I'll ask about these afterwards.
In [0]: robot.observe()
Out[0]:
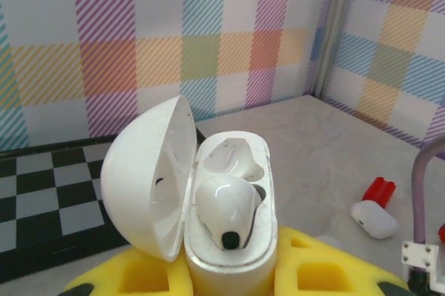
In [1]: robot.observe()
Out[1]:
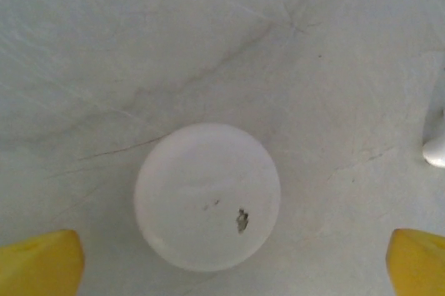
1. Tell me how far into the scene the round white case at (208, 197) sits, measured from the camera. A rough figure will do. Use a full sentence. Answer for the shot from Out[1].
The distance from the camera to the round white case at (208, 197) comes out to 0.10 m.
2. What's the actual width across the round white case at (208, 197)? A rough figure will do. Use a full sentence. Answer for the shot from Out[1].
The breadth of the round white case at (208, 197) is about 0.05 m.
